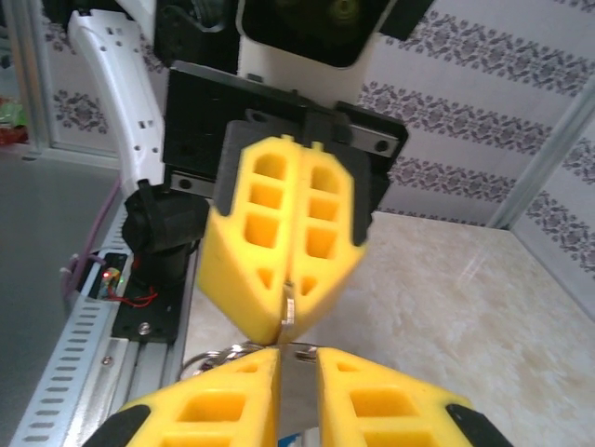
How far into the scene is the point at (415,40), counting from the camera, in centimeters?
64.3 cm
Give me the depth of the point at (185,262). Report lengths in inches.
18.2 in
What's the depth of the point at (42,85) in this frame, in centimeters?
60.3 cm
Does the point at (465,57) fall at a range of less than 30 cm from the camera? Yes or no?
no
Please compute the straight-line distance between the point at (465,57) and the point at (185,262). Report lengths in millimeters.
615 mm
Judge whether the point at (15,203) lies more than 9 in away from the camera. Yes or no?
yes
